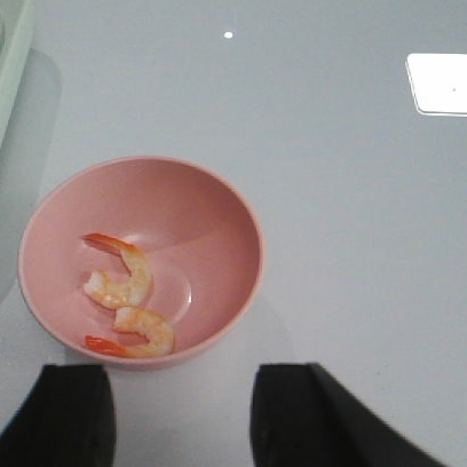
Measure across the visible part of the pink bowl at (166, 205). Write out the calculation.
Physical size ≈ 13.3 cm
Edge pixels: (32, 216), (250, 303)
Size in the image = √((250 − 32)² + (303 − 216)²) = 235 px
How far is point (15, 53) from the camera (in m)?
0.411
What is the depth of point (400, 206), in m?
0.395
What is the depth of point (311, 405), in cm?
10.1
